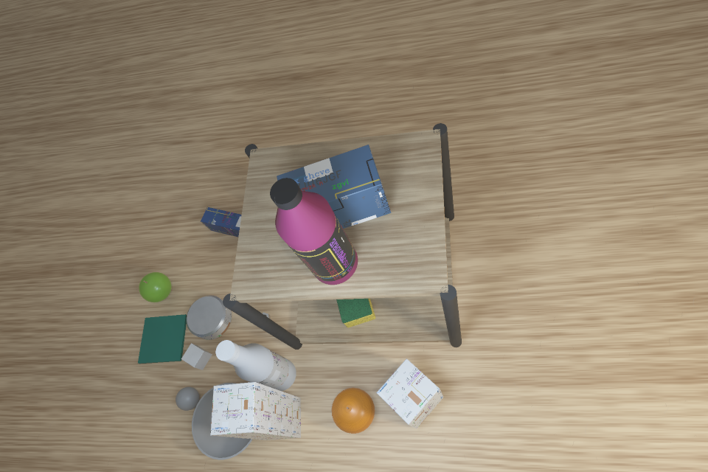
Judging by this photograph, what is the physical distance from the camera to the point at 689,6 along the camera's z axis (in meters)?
1.050

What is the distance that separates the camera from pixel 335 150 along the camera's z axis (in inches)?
29.17

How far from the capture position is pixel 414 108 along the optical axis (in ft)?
3.611

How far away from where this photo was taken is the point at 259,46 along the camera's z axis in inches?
50.91

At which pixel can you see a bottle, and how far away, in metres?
(258, 364), 0.770 metres

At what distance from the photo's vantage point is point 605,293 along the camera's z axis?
0.849m

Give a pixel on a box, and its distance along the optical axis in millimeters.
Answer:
(254, 412), 690 millimeters

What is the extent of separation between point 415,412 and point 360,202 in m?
0.332

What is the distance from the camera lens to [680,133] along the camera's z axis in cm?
93.8

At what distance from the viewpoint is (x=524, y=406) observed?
0.805 meters

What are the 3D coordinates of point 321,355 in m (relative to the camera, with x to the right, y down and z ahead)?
(-0.060, 0.223, 0.915)

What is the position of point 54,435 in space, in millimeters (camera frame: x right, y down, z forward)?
(-593, 395, 968)

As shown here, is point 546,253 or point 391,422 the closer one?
point 391,422

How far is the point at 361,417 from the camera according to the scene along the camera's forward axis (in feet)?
2.611

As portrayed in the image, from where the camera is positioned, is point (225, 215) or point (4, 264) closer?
point (225, 215)

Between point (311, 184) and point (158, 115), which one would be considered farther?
point (158, 115)

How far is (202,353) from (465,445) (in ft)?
1.657

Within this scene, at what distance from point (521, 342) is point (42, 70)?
152.2 cm

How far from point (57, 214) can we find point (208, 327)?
56.7 cm
